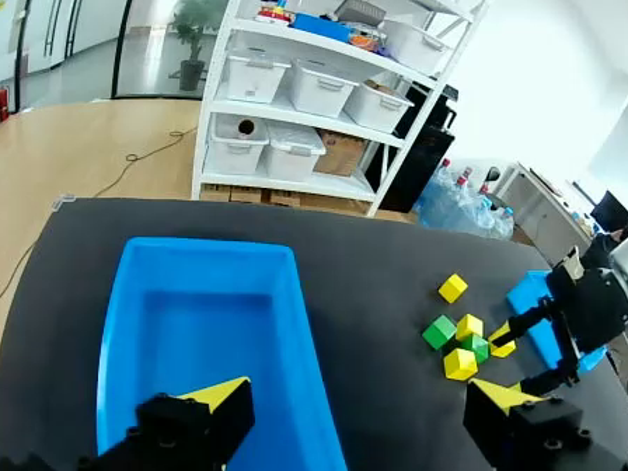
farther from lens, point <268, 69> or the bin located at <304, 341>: Point <268, 69>.
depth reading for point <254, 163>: 1.525 m.
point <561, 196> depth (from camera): 2.007 m.
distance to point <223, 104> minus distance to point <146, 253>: 0.995 m.
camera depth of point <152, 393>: 0.208 m.
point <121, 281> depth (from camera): 0.212 m.
